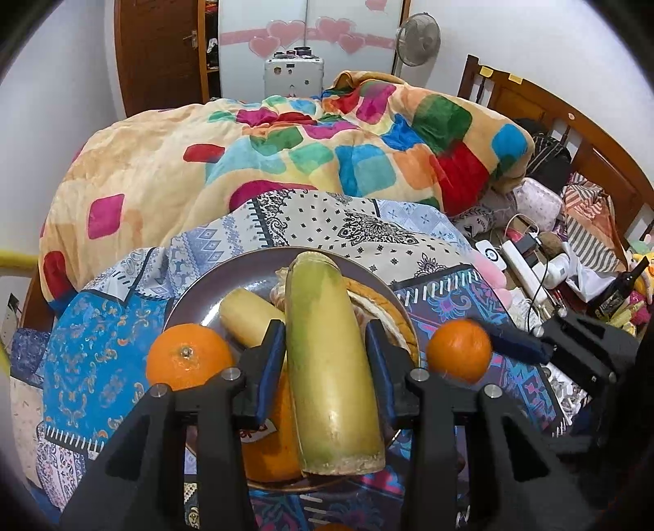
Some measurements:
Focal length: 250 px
(1) Would you say the surface at (305,460) sits under 0.16 m away from the camera? Return a boolean.
Solution: true
(2) What is the distance between the camera and the surface at (414,313)? Roughly is fine.
Solution: 0.21 m
(3) Which has the larger depth value, the surface at (273,445) or the surface at (298,83)?
Solution: the surface at (298,83)
(4) I'd like to know the distance between the surface at (305,460) and the surface at (414,313). Roughly is fine.
Solution: 0.17 m
(5) Compute the depth of the surface at (483,236) in camera coordinates. Roughly is fine.
Solution: 0.58 m
(6) I want to know how far the surface at (155,423) is from the camera. Roughly is fine.
Solution: 0.05 m
(7) what is distance of the surface at (178,175) to the camera
Roughly is fine.
Solution: 0.37 m
